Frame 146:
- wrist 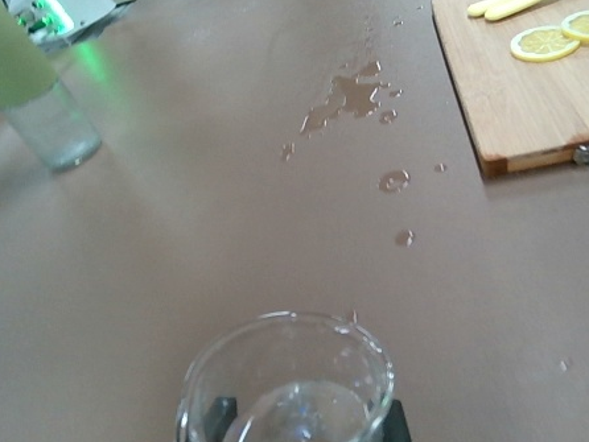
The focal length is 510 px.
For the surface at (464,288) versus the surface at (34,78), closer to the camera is the surface at (464,288).
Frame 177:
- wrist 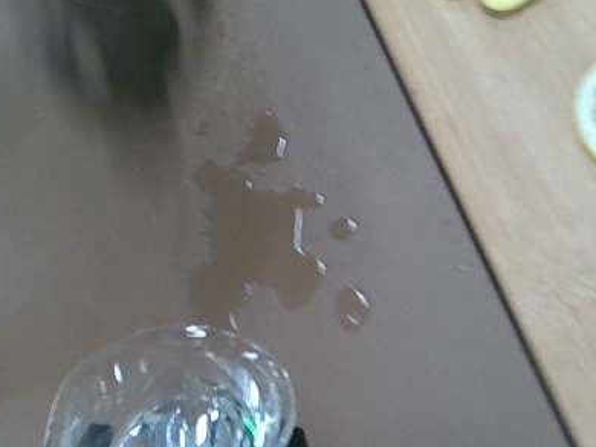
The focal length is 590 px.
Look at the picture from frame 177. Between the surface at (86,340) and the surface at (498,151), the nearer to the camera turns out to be the surface at (498,151).
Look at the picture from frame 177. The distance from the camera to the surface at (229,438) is 15.4 cm.
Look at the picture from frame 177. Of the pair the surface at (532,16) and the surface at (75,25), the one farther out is the surface at (75,25).
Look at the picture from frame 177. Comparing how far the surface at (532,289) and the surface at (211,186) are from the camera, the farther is the surface at (211,186).
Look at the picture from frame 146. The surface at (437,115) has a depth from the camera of 43.8 cm.
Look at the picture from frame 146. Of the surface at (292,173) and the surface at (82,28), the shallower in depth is the surface at (292,173).
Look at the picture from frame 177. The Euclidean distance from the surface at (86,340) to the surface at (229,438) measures 20.1 cm.
